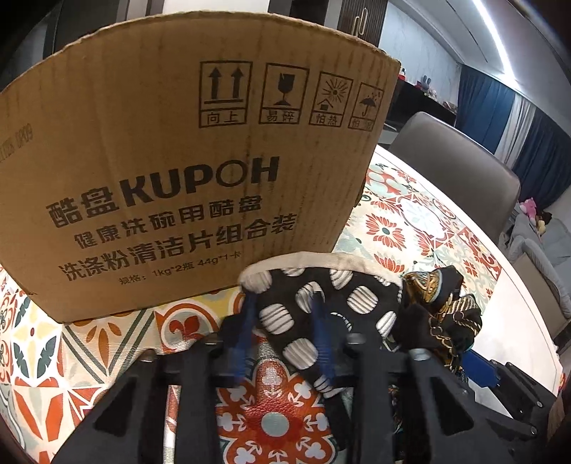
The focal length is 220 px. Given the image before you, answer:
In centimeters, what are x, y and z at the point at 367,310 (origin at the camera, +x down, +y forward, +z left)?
(3.5, 10.2, -4.3)

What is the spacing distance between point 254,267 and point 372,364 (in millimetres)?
76

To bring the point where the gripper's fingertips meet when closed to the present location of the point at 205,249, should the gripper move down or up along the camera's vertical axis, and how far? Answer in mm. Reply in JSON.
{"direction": "up", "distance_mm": 31}

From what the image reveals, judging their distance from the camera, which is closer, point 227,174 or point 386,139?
point 227,174

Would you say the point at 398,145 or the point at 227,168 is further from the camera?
the point at 398,145

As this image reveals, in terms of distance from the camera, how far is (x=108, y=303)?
10.1 centimetres

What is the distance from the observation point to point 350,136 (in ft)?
0.30

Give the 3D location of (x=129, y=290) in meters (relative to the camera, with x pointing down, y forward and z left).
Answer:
(0.028, 0.103, 0.089)

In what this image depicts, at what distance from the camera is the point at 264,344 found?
0.12 m

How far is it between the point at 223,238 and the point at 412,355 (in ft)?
0.33

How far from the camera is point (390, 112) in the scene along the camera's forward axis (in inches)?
94.52

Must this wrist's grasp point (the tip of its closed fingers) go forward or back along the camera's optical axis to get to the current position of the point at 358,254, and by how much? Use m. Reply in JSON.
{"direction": "forward", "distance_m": 0.059}

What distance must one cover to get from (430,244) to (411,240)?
32 millimetres

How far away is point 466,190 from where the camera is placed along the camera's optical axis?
1.211ft

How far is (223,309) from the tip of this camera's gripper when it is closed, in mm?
40

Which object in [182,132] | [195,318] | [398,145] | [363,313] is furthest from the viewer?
[398,145]

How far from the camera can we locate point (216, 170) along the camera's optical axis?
0.08 meters

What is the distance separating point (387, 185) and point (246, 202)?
0.920ft

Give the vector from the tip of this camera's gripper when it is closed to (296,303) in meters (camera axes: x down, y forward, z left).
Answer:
(-0.005, -0.026, -0.007)

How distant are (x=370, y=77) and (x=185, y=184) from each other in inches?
3.55

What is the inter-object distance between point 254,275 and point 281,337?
35mm

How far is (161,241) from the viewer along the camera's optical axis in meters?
0.09

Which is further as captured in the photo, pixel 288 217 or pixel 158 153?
pixel 288 217

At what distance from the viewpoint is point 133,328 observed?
0.369 ft

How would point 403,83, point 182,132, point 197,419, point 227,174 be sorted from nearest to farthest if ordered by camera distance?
point 197,419 < point 182,132 < point 227,174 < point 403,83

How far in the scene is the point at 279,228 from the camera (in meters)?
0.12

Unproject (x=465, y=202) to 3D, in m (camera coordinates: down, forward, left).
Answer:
(-0.094, 0.373, -0.426)
